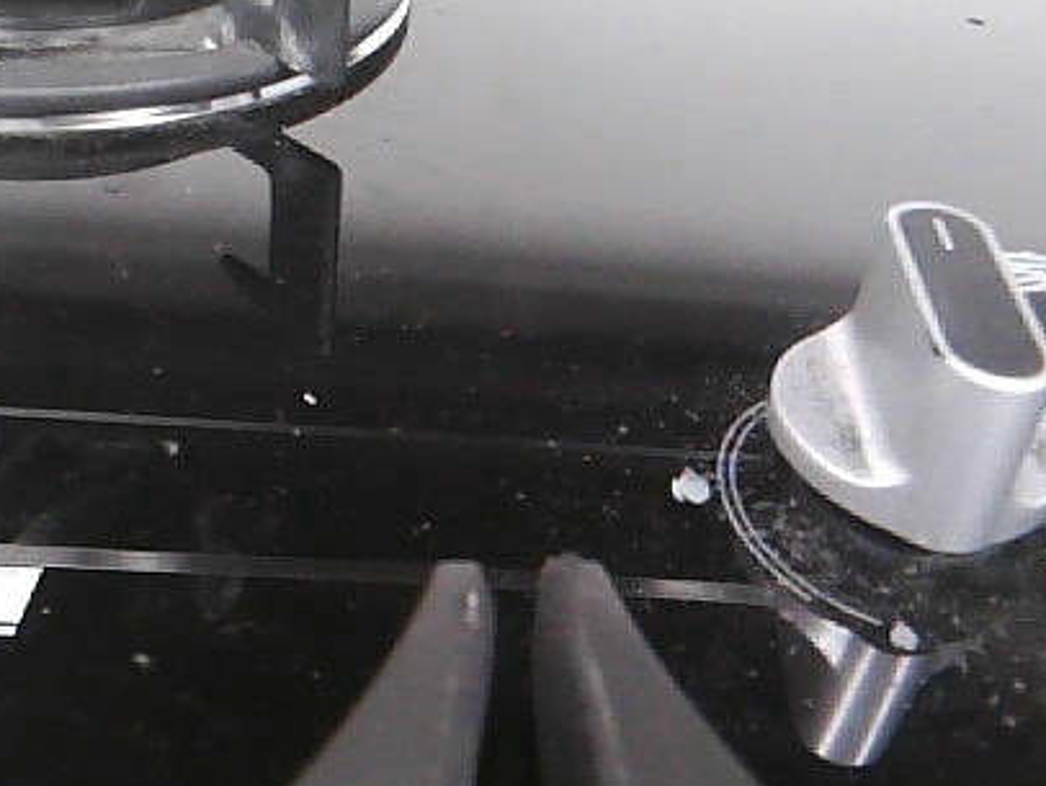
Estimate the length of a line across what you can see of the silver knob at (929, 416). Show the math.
Actual span ≈ 3.7 cm
Edge pixels: (859, 514), (1020, 293)
Span in the image = sqrt((1020 - 859)^2 + (514 - 293)^2) = 273 px
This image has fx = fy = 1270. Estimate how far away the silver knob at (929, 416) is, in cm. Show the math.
Depth = focal length * actual span / span in the image = 1270 * 3.7 / 273 = 17.2 cm
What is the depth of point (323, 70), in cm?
27.3
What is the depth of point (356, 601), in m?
0.168
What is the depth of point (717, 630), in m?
0.170
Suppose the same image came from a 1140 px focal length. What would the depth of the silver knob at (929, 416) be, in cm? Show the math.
Depth = focal length * actual span / span in the image = 1140 * 3.7 / 273 = 15.5 cm
